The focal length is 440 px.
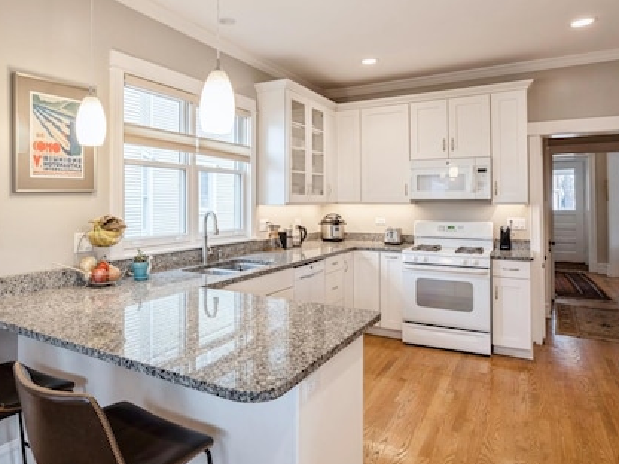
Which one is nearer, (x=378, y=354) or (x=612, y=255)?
(x=378, y=354)

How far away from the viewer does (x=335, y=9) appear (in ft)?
9.73

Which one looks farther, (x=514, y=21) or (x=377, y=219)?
(x=377, y=219)

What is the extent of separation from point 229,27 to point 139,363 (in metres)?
2.75

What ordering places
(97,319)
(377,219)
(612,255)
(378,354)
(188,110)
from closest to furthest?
1. (97,319)
2. (188,110)
3. (378,354)
4. (377,219)
5. (612,255)

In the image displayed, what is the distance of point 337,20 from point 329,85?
6.28 feet

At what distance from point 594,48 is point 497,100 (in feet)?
2.67

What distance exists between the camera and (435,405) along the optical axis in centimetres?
307

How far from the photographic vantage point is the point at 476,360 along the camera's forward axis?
13.0ft

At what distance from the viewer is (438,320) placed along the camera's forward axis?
4.17 metres

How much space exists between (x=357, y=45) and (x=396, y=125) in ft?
3.81

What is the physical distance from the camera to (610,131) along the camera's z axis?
4.18 meters

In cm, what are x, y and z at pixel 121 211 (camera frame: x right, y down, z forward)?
(-115, -12, 255)

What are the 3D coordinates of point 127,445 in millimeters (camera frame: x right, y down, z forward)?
(-552, 641, 1297)

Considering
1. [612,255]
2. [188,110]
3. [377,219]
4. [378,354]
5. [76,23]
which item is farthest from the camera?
[612,255]

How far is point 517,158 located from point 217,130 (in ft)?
11.1

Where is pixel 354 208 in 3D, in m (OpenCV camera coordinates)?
(0.51, -0.28, 5.27)

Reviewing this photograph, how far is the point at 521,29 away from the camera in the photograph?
3.48m

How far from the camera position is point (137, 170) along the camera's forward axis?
9.12 ft

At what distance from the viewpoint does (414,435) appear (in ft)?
8.80

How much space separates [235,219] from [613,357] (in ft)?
11.2

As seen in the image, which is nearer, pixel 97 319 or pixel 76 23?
pixel 97 319

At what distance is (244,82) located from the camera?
3.81 meters
